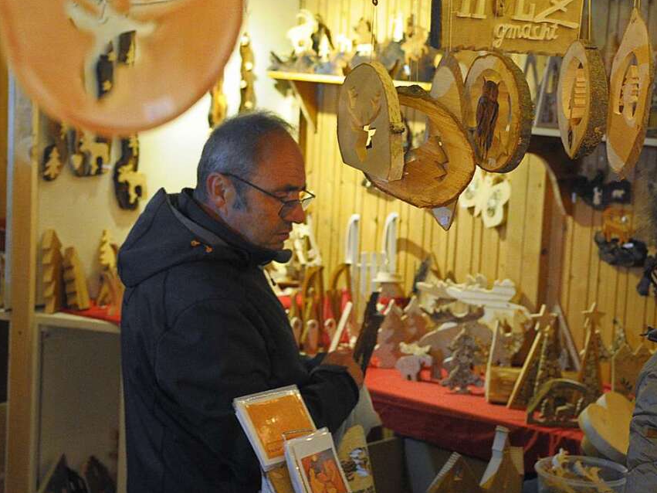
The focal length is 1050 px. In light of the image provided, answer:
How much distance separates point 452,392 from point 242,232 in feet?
4.65

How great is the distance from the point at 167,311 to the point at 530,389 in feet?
5.07

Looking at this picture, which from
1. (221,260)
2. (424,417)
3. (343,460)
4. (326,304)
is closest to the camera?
(343,460)

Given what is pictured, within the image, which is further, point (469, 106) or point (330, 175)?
point (330, 175)

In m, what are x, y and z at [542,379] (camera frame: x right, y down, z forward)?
(0.71, 0.44, 3.49)

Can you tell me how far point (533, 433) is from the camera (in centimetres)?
328

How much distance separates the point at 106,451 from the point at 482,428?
1680 mm

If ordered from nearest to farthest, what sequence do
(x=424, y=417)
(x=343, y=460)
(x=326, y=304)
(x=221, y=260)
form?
(x=343, y=460)
(x=221, y=260)
(x=424, y=417)
(x=326, y=304)

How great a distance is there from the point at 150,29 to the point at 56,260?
9.90ft

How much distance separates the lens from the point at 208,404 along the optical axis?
7.48 ft

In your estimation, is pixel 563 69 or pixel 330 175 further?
pixel 330 175

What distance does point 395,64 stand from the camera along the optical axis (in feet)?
12.8

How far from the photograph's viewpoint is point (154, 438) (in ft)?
7.97

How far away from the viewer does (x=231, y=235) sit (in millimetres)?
2484

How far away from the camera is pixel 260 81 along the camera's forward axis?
445 cm

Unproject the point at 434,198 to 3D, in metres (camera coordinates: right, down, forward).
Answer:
(0.21, -0.09, 2.04)

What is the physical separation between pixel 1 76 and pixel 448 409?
3847mm

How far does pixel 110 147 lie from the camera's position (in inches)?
159

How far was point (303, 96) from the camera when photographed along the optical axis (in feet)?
14.9

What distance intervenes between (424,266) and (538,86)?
94 cm

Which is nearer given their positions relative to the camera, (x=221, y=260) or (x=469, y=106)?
(x=469, y=106)

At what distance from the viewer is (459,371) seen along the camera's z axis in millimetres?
3655

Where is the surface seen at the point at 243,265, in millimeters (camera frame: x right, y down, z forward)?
(-200, 45, 2488)
